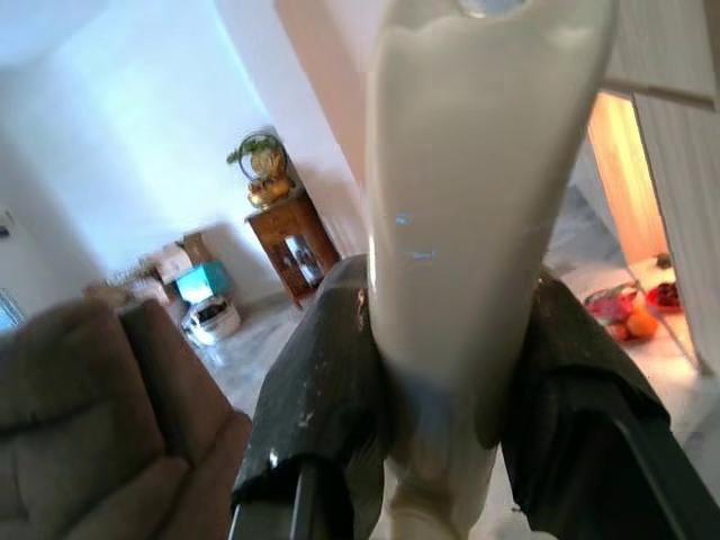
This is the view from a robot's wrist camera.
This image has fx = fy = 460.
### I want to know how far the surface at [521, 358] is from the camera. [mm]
64

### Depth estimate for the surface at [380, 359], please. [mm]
65

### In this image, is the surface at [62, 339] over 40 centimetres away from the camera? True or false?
True.

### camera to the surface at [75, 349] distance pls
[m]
0.931

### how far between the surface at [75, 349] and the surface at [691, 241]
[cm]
134.1

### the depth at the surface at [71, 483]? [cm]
93.2

